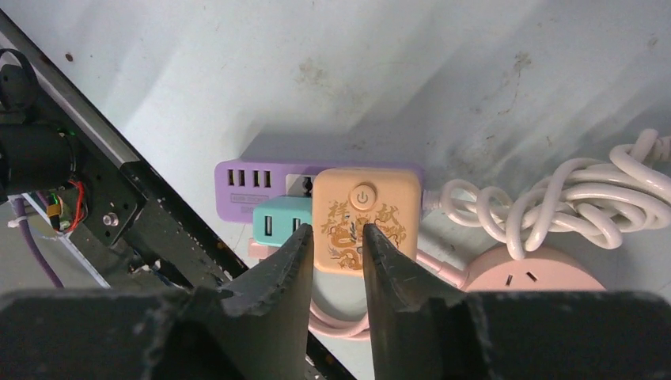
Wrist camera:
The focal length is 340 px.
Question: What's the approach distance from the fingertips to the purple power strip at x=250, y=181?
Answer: 8.8 cm

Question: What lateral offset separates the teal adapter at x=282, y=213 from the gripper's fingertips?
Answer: left 3.2 cm

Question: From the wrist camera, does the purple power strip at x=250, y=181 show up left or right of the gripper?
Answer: left

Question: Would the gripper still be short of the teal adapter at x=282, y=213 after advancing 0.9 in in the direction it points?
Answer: yes

